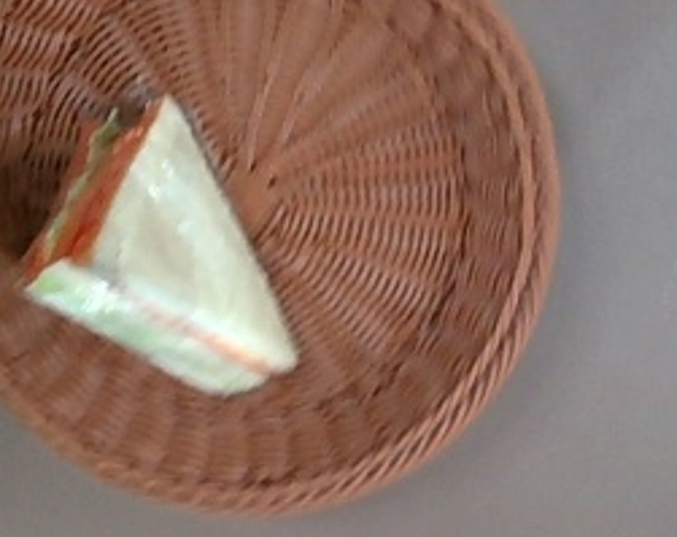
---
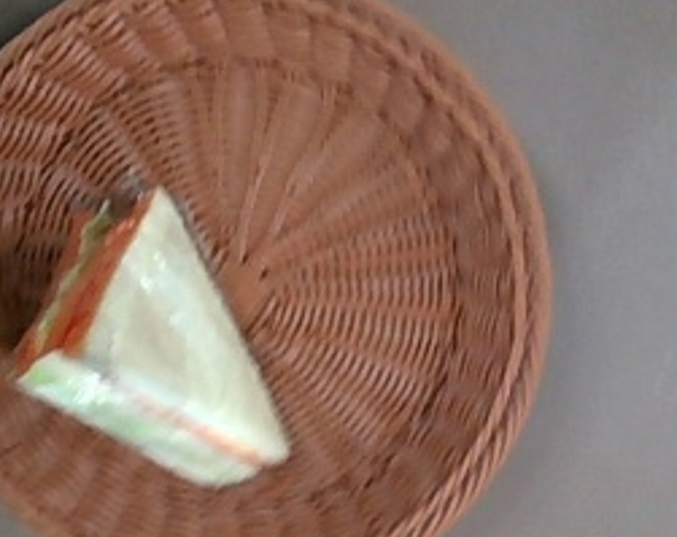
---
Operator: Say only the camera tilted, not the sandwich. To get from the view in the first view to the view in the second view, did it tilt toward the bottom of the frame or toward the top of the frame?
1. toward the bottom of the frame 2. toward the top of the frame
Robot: 2
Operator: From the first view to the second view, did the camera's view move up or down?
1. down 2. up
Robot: 2
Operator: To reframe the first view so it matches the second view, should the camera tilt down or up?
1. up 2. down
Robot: 1
